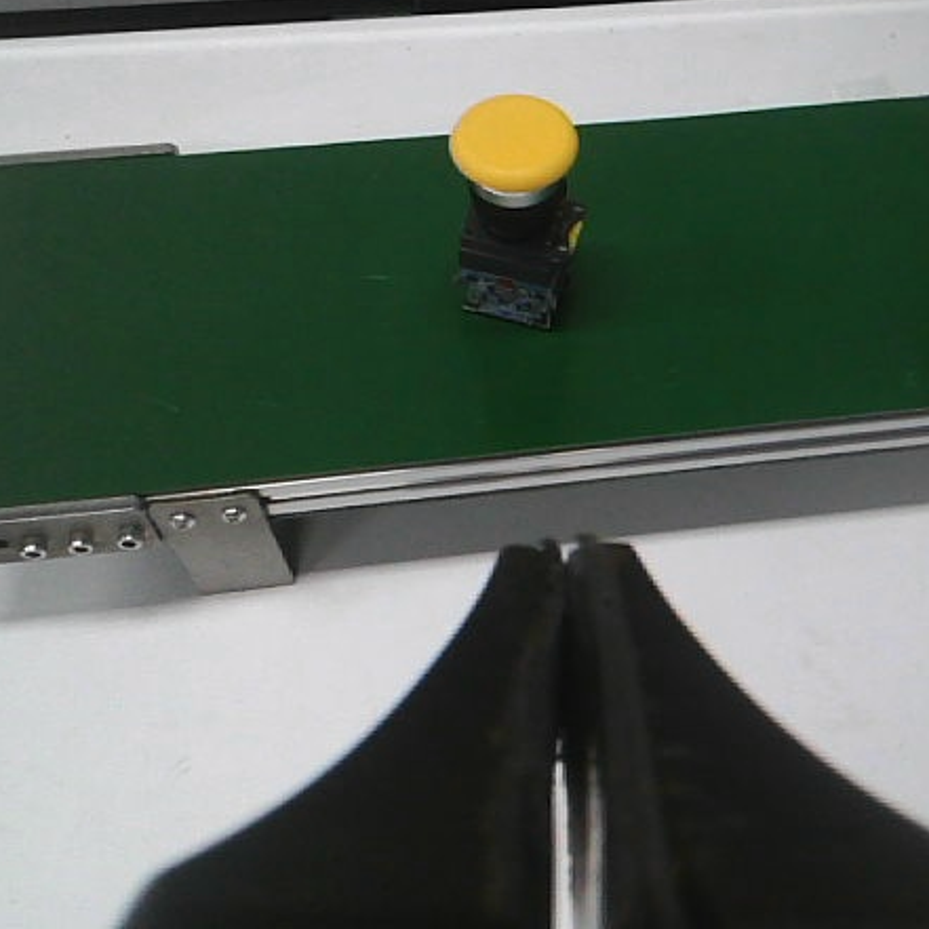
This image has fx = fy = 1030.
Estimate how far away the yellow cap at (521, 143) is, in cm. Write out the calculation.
True size: about 3.6 cm
Opposite edges: (451, 143), (578, 143)
Apparent size = 578 - 451 = 127 px
Distance = focal length * true size / apparent size = 1030 * 3.6 / 127 = 29.2 cm
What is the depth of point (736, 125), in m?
0.415
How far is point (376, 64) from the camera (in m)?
0.537
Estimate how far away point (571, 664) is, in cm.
10.8
